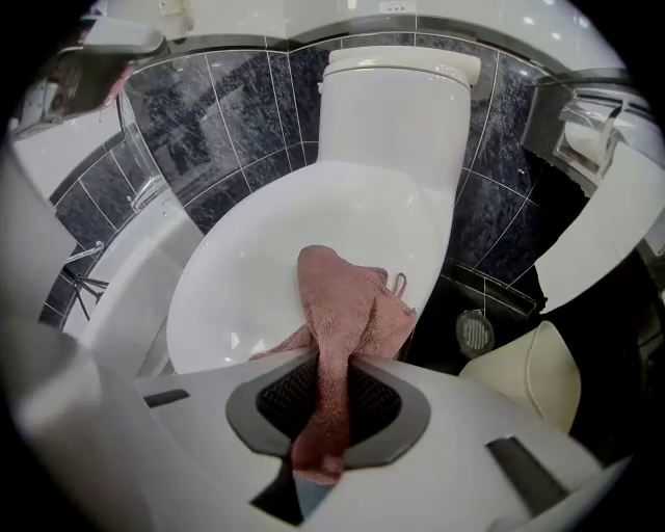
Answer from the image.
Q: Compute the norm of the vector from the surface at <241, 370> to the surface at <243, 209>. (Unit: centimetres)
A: Between the surface at <241, 370> and the surface at <243, 209>, the distance is 26.7 centimetres.
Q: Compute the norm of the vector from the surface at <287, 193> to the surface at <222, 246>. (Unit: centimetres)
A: Between the surface at <287, 193> and the surface at <222, 246>, the distance is 14.3 centimetres.
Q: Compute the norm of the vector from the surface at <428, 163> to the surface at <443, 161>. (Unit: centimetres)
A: Between the surface at <428, 163> and the surface at <443, 161>, the distance is 3.6 centimetres.
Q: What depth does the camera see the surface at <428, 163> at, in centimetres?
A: Looking through the camera, the surface at <428, 163> is about 28.7 centimetres away.
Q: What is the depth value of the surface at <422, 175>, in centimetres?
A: Along the camera's viewing axis, the surface at <422, 175> is 30.9 centimetres out.
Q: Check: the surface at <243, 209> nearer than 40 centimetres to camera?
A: Yes
